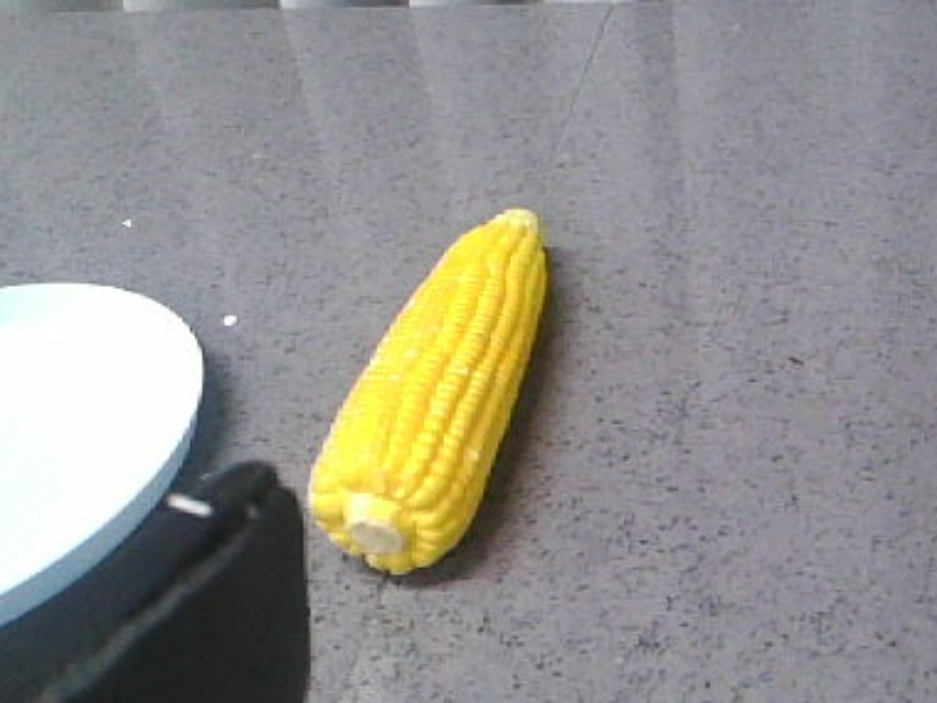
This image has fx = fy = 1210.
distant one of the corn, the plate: The plate.
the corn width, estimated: 4.7 centimeters.
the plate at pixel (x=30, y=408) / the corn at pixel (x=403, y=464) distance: 18.4 centimeters.
